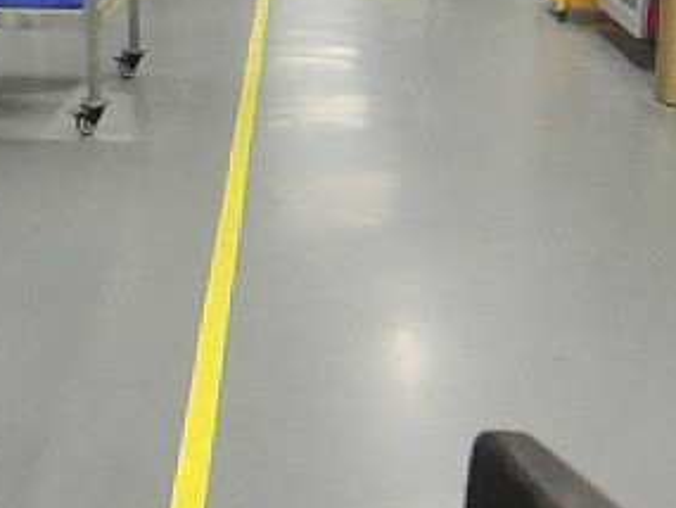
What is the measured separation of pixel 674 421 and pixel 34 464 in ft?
3.787

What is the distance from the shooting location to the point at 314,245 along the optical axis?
2924mm

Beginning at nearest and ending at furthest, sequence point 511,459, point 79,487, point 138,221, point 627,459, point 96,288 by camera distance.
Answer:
1. point 511,459
2. point 79,487
3. point 627,459
4. point 96,288
5. point 138,221

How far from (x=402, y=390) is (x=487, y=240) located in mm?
823

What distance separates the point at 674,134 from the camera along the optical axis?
12.736ft

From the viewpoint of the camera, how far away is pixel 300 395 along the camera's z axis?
2.238m

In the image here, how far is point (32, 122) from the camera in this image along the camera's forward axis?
3.779 metres

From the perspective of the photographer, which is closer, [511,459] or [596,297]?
[511,459]

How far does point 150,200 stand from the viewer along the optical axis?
3166mm

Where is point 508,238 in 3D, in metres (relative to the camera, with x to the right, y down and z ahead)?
(0.425, -0.039, 3.030)

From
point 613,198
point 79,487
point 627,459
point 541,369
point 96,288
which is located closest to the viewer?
point 79,487

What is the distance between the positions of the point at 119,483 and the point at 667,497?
2.938 feet

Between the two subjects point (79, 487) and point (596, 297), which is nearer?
point (79, 487)

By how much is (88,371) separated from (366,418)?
552mm

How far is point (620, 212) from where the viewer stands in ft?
10.569

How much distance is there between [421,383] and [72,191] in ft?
4.350

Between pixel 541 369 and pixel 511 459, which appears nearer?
pixel 511 459

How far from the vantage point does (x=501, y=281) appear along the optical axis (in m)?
2.783

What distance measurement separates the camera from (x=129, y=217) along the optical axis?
10.006 feet

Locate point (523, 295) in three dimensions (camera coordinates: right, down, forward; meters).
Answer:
(0.410, 0.093, 2.706)

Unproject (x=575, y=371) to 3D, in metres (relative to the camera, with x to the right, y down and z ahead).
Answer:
(0.460, 0.230, 2.391)

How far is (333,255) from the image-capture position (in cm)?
286.7

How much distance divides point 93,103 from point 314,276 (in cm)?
130.0
